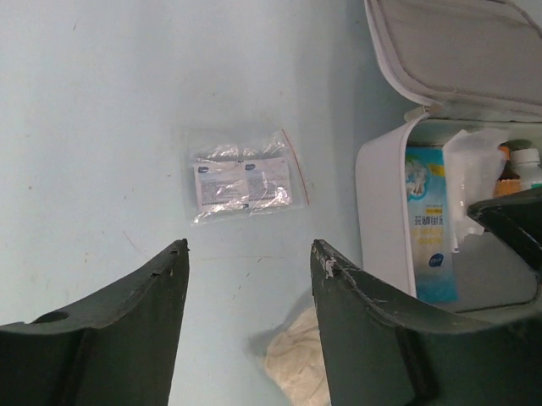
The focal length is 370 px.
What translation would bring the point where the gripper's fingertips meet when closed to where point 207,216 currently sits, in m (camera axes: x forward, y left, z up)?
(0.223, 0.057, 0.005)

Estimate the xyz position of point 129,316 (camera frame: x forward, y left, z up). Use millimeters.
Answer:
(76, 31, -24)

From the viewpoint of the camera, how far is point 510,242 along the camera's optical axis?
0.31m

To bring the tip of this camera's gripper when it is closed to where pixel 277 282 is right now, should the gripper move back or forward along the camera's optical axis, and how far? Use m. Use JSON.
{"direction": "forward", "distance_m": 0.237}

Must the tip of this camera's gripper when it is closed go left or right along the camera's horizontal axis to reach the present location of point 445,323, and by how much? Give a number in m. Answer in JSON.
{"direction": "right", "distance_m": 0.041}

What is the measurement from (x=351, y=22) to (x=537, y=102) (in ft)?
0.72

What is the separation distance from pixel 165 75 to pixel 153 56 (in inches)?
0.93

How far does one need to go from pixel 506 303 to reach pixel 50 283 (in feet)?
1.69

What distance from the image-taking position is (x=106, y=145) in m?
0.35

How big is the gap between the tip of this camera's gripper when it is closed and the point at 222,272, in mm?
231

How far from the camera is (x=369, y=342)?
7.6cm

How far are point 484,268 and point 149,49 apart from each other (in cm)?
46.4

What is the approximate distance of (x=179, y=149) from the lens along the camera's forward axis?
37.0 cm

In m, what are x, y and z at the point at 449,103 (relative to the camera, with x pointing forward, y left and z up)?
(0.359, -0.172, 0.096)

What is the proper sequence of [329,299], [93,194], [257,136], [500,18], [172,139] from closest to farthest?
[329,299]
[93,194]
[172,139]
[257,136]
[500,18]

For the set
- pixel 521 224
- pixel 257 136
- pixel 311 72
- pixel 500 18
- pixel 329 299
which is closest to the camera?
pixel 329 299

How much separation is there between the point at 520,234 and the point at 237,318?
0.859ft

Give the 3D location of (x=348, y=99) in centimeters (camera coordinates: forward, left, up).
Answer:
(43.4, -9.1, 12.2)

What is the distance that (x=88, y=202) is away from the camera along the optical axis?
0.34 meters

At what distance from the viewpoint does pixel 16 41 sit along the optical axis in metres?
0.34

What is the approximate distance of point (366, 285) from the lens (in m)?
0.10

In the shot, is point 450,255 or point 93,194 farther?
point 450,255

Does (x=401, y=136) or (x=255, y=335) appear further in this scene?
(x=255, y=335)

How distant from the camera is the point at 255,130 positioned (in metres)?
0.40

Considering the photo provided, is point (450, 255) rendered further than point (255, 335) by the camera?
Yes

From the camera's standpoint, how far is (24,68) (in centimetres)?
33.5

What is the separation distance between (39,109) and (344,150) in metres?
0.32
